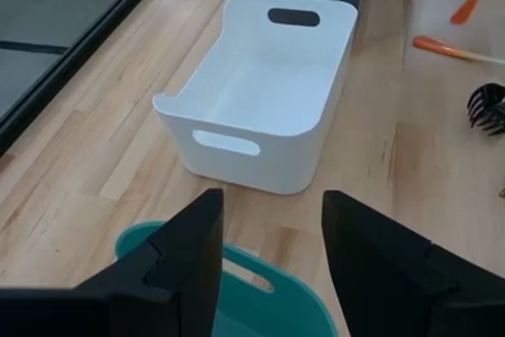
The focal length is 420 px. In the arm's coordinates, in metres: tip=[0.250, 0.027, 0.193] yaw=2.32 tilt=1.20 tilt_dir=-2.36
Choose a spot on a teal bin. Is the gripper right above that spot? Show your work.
Teal bin: pixel (273, 329)
Spot straight below the gripper: below the picture
Offset right in the picture ≈ -0.007 m
Offset up in the picture ≈ 0.049 m
Picture right, in the arm's axes = (cos(yaw), sin(yaw)) = (cos(2.32), sin(2.32)) = (-0.681, 0.732)
Picture up, in the arm's axes = (-sin(yaw), cos(yaw)) = (-0.732, -0.681)
Move = offset right · picture right + offset up · picture up = -0.007 · (-0.681, 0.732) + 0.049 · (-0.732, -0.681) = (-0.031, -0.038) m
Goal = tip + move = (0.250, 0.027) + (-0.031, -0.038) = (0.219, -0.011) m
Length of the move = √((-0.031)² + (-0.038)²) = 0.049 m
Lined up (within 0.02 m)? 0.049 ≥ 0.02, so no
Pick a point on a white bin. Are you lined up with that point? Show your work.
White bin: pixel (247, 116)
Spot straight below the gripper: below the picture
Offset right in the picture ≈ -0.023 m
Offset up in the picture ≈ 0.272 m
Picture right, in the arm's axes = (cos(yaw), sin(yaw)) = (cos(2.32), sin(2.32)) = (-0.681, 0.732)
Picture up, in the arm's axes = (-sin(yaw), cos(yaw)) = (-0.732, -0.681)
Move = offset right · picture right + offset up · picture up = -0.023 · (-0.681, 0.732) + 0.272 · (-0.732, -0.681) = (-0.183, -0.202) m
Goal = tip + move = (0.250, 0.027) + (-0.183, -0.202) = (0.067, -0.175) m
Length of the move = √((-0.183)² + (-0.202)²) = 0.273 m
Lined up (within 0.02 m)? 0.273 ≥ 0.02, so no
